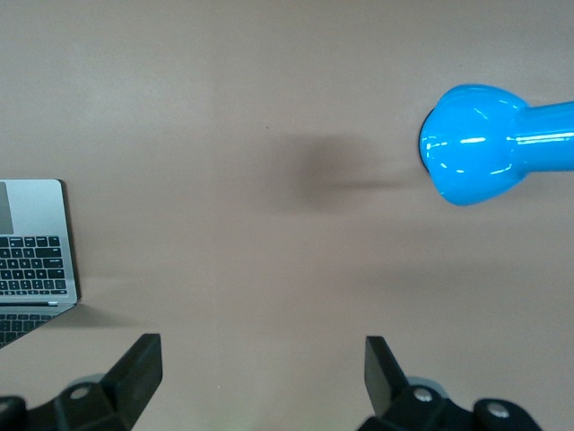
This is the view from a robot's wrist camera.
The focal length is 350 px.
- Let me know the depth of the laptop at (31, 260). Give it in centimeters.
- 56.5 centimeters
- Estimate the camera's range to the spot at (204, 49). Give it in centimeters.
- 51.5 centimeters
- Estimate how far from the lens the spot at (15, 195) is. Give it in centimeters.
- 54.3 centimeters
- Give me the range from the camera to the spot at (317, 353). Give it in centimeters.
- 61.8 centimeters
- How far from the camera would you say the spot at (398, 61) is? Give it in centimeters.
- 52.5 centimeters
